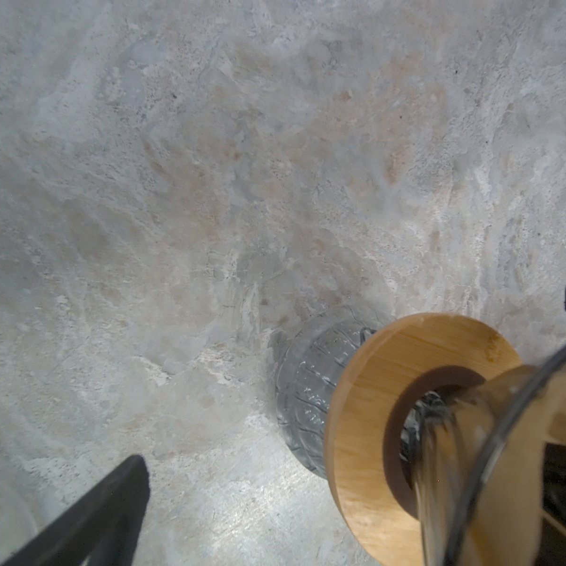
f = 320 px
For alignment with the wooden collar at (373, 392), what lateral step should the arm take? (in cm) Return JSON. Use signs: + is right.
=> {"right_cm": 3}
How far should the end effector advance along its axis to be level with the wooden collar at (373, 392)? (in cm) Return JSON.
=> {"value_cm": 3}
